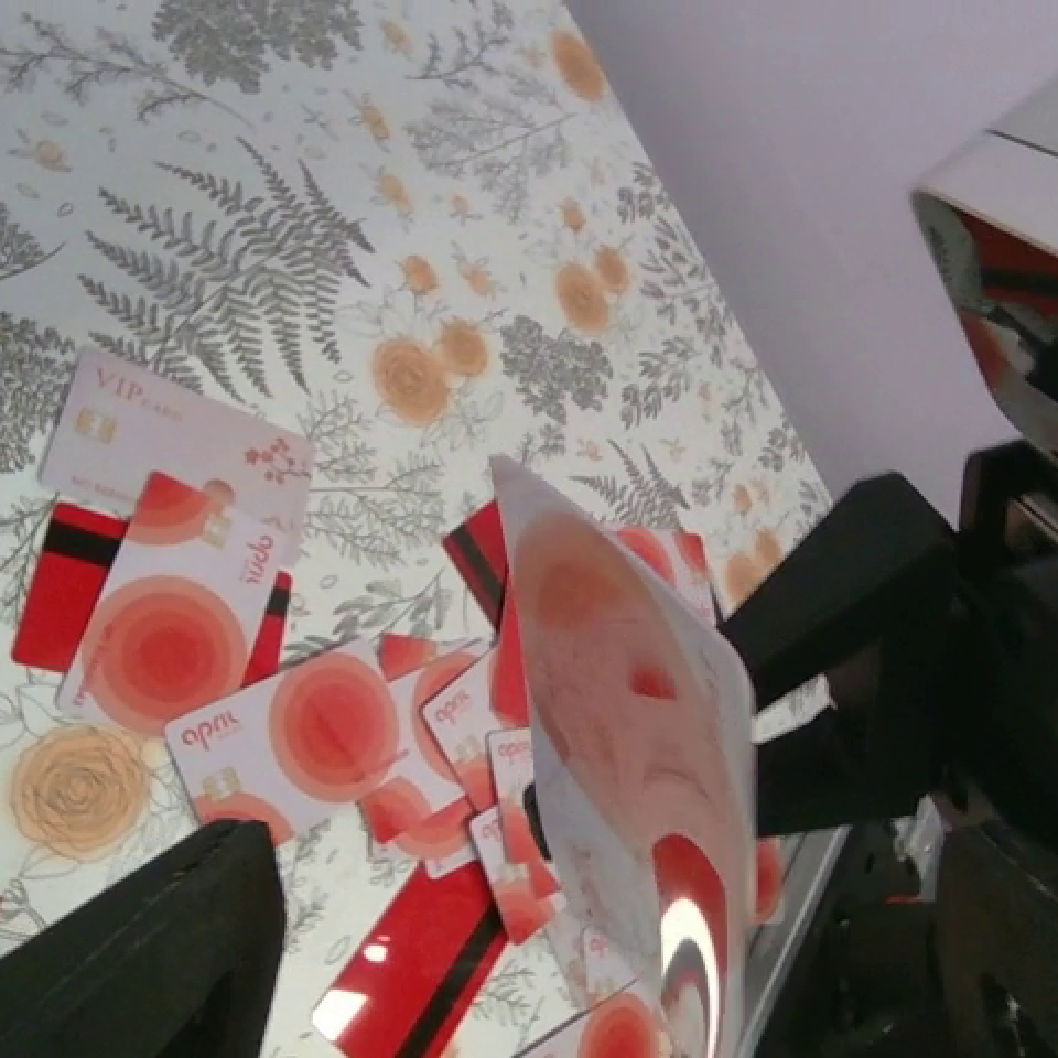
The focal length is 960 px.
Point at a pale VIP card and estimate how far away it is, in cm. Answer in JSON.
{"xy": [139, 424], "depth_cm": 32.8}
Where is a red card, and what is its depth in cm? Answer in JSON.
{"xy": [80, 534], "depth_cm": 30.5}
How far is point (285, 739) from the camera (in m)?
0.337
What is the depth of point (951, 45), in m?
0.569
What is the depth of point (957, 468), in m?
0.692
